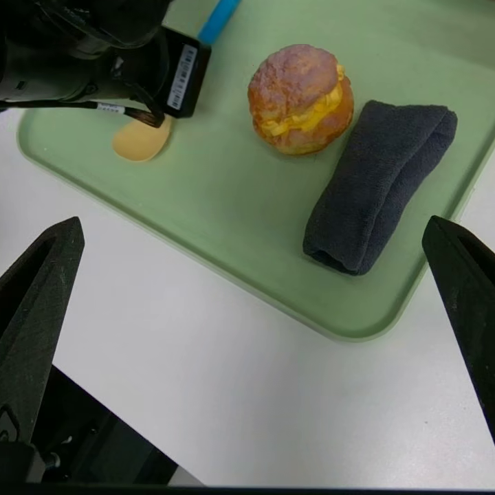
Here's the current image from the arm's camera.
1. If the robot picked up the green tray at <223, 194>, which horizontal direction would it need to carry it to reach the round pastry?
Right.
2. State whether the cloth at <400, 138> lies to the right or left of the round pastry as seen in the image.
Right.
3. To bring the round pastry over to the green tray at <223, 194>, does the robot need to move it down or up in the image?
Down.
